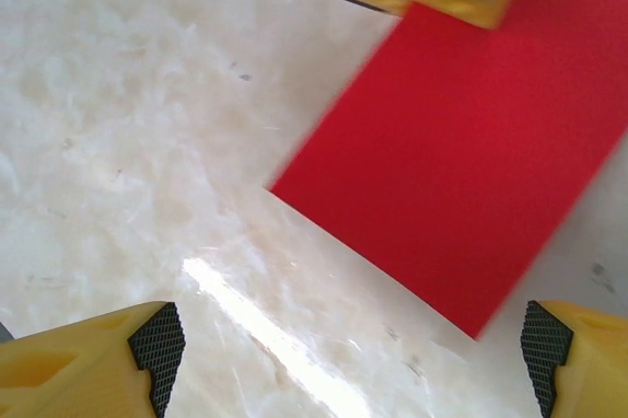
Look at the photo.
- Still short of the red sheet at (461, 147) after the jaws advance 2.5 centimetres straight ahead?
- Yes
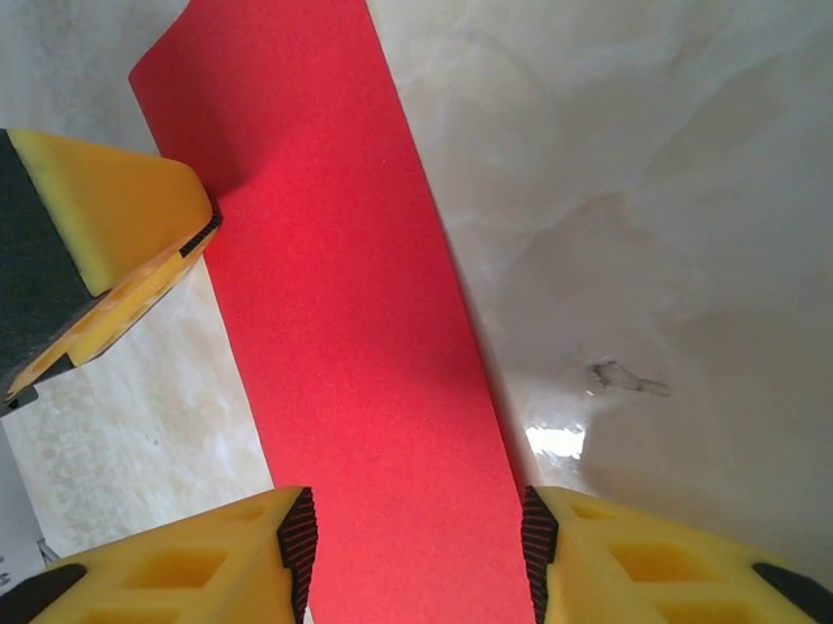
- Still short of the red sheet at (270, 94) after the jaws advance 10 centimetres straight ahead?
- No
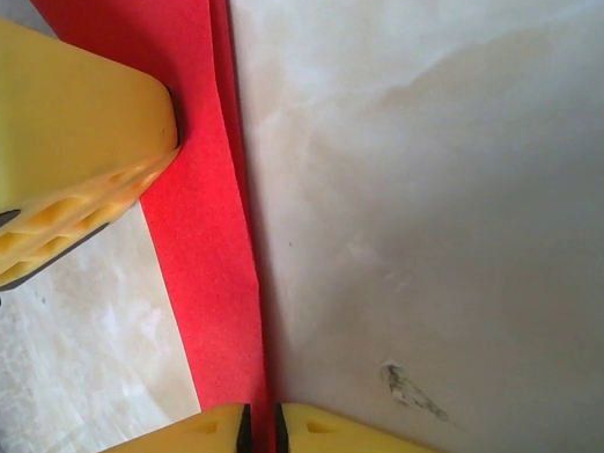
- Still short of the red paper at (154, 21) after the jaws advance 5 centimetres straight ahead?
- No
